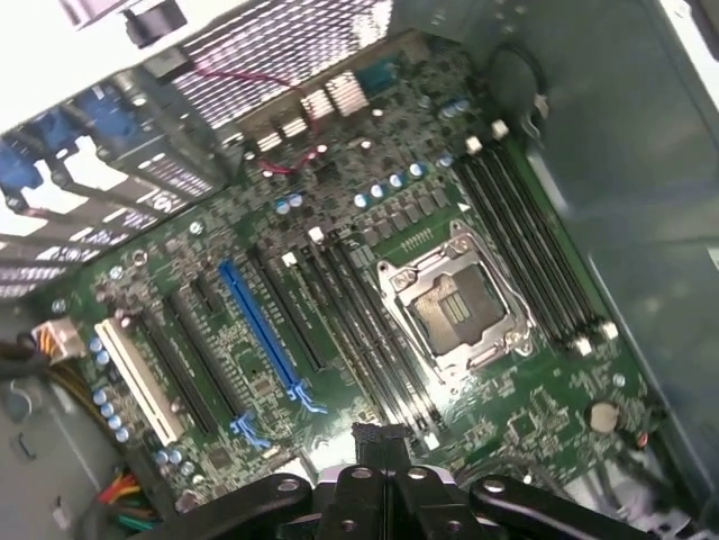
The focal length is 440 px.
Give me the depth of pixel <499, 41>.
248 mm
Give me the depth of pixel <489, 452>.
295 mm
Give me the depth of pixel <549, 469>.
298 mm
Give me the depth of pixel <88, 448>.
263 mm
